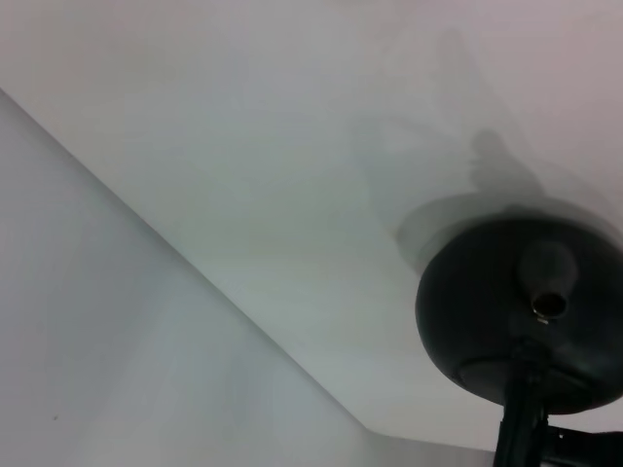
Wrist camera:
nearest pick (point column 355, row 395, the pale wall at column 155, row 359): The pale wall at column 155, row 359.
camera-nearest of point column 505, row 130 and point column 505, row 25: Point column 505, row 25.
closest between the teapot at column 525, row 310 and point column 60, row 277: The teapot at column 525, row 310.
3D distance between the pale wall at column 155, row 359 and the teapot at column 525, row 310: 0.29 m.
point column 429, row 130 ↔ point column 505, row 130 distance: 0.04 m.
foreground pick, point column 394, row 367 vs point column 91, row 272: Point column 91, row 272.
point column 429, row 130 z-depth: 0.31 m.
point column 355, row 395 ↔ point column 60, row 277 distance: 0.41 m.
